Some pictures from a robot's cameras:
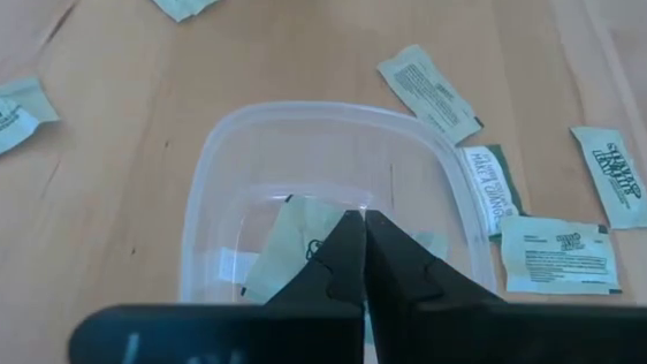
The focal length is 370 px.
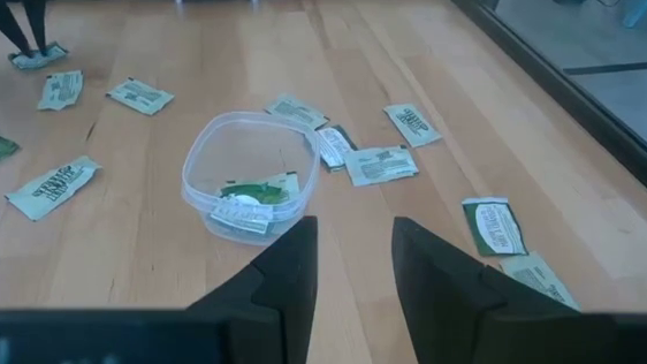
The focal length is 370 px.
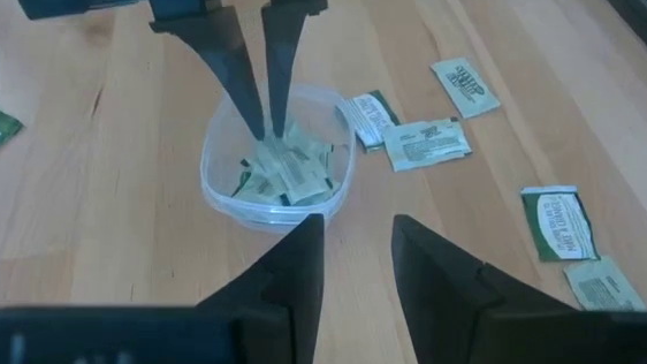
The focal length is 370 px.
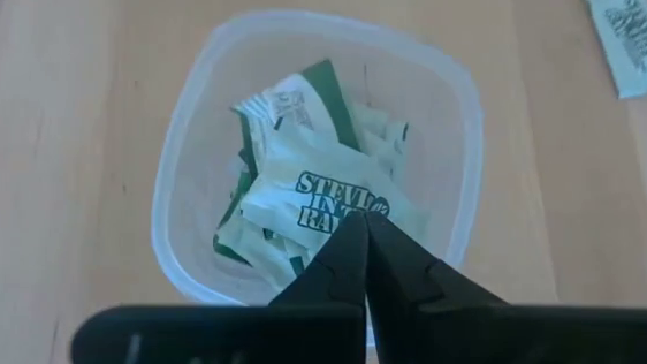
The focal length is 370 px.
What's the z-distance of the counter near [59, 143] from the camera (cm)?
About 15.3 cm.
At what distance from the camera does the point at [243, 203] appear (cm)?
About 11.0 cm.
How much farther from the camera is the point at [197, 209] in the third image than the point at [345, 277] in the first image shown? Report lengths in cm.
18.3 cm.
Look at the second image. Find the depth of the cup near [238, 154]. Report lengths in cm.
About 32.1 cm.
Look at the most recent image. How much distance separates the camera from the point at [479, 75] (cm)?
About 17.0 cm.
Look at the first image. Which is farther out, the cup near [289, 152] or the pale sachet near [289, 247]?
The cup.
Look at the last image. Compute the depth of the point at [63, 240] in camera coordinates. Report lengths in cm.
About 14.5 cm.
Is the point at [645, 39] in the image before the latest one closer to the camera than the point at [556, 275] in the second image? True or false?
False.
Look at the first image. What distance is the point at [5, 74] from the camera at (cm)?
About 15.6 cm.
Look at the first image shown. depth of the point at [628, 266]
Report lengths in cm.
About 18.3 cm.
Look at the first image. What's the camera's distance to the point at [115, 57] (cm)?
About 17.1 cm.
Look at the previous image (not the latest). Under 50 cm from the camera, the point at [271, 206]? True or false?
True.
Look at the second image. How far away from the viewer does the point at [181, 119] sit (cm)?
About 34.9 cm.
